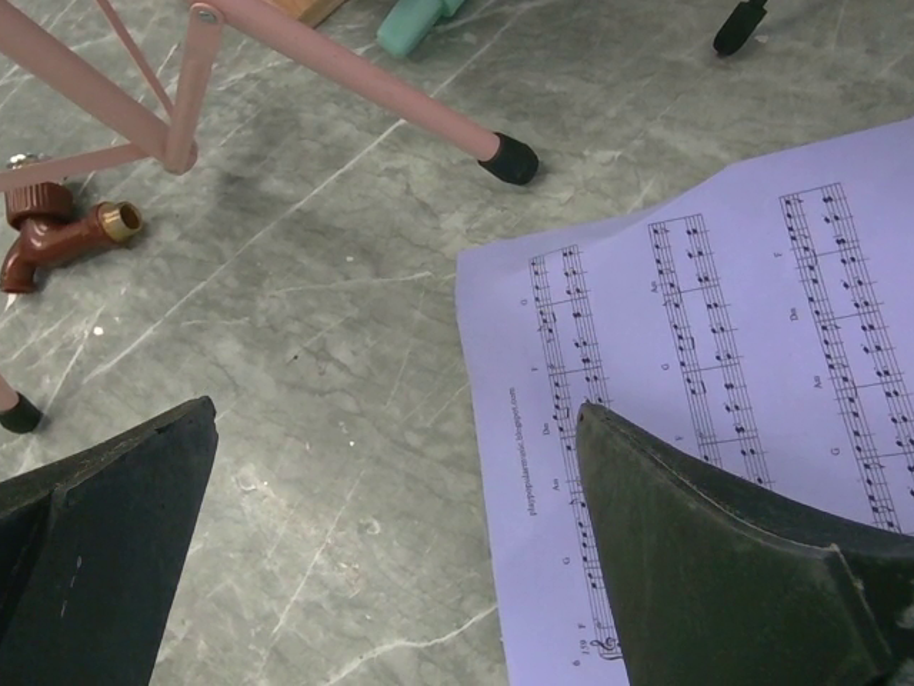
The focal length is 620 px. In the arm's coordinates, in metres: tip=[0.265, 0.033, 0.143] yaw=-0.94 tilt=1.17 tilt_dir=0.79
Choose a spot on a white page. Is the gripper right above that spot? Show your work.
White page: at (901, 320)
Where the gripper would land: (509, 459)
Gap right in the picture ≈ 0.151 m
Gap up in the picture ≈ 0.047 m
Picture right, in the arm's axes = (cos(yaw), sin(yaw)) = (cos(-0.94), sin(-0.94)) = (0.590, -0.808)
Picture up, in the arm's axes = (-sin(yaw), cos(yaw)) = (0.808, 0.590)
Move = gap right × picture right + gap up × picture up = 0.151 × (0.590, -0.808) + 0.047 × (0.808, 0.590) = (0.127, -0.094) m
Target = tip + move = (0.265, 0.033) + (0.127, -0.094) = (0.392, -0.061) m
Length of the move = √(0.127² + (-0.094)²) = 0.158 m
Lined up (within 0.02 m)? 0.158 ≥ 0.02, so no
